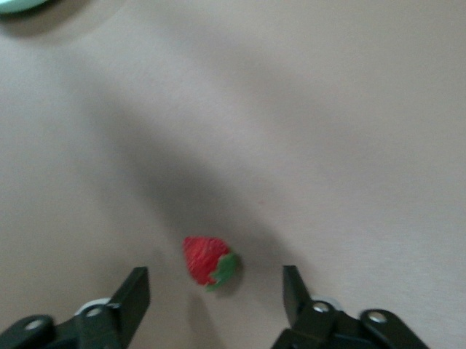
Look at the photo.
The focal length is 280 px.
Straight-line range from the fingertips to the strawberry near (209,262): 0.010m.
